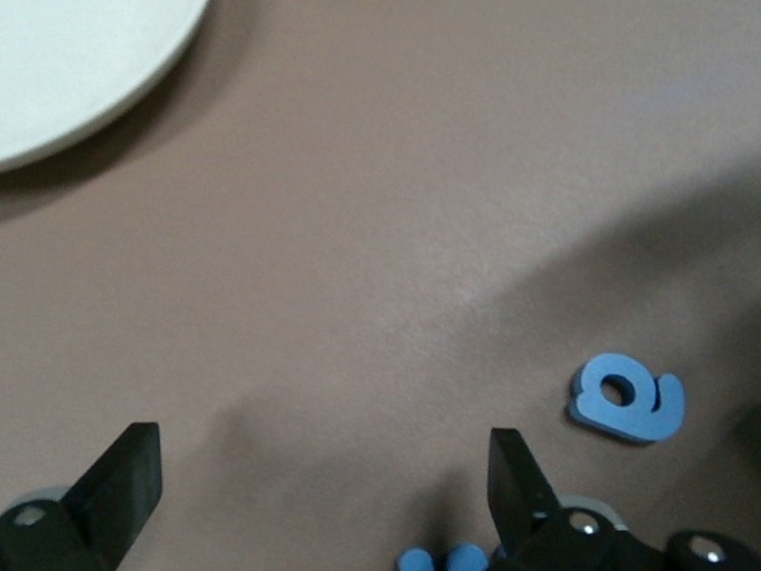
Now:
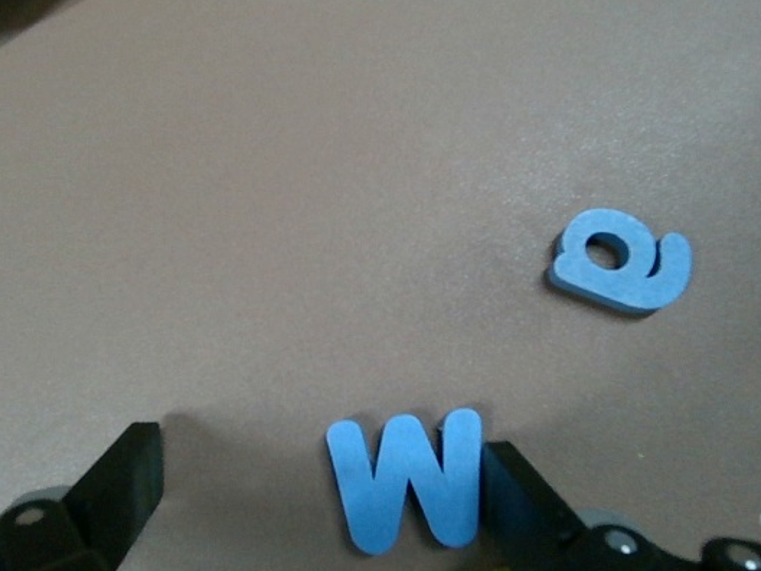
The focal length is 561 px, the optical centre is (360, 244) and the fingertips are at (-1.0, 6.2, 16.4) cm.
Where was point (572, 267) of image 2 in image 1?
[591, 404]
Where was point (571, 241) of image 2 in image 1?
[588, 382]
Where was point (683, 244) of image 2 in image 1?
[676, 383]
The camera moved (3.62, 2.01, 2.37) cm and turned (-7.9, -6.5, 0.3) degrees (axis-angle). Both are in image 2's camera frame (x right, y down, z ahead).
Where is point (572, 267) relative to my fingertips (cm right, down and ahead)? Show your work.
Match in image 1: (591, 404)
Lens distortion: small
With the camera's turn undone = (591, 404) rotated by (7.9, 6.5, -0.3) degrees = (662, 328)
Disparity in x = 662 - 572 = 90 px
Pixels from centre = 662 - 360 = 302 px
Depth = (focal length · move right - pixels from centre · move ahead) / disparity = (561 · 3.62 - 302 · 2.37) / 90 = (2030.82 - 715.74) / 90 = 1315.08 / 90 = 14.6 cm
Right of the camera = (x - centre x) · depth / focal length = (572 - 360) · 14.6 / 561 = 5.5 cm
Down from the camera = (y - centre y) · depth / focal length = (267 - 244) · 14.6 / 561 = 0.6 cm
From the fingertips = (right, down, depth) - fingertips = (5.5, 0.6, 14.6) - (-1.0, 6.2, 16.4) = (6.5, -5.6, -1.8) cm
Between the fingers? no
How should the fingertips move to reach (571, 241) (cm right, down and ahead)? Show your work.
Match in image 1: (588, 382)
Lens distortion: small
With the camera's turn undone = (588, 382) rotated by (7.9, 6.5, -0.3) degrees = (660, 306)
Disparity in x = 660 - 571 = 89 px
Pixels from centre = 660 - 360 = 300 px
Depth = (focal length · move right - pixels from centre · move ahead) / disparity = (561 · 3.62 - 300 · 2.37) / 89 = (2030.82 - 711) / 89 = 1319.82 / 89 = 14.8 cm
Right of the camera = (x - centre x) · depth / focal length = (571 - 360) · 14.8 / 561 = 5.6 cm
Down from the camera = (y - centre y) · depth / focal length = (241 - 244) · 14.8 / 561 = -0.1 cm
From the fingertips = (right, down, depth) - fingertips = (5.6, -0.1, 14.8) - (-1.0, 6.2, 16.4) = (6.6, -6.3, -1.6) cm
Between the fingers? no
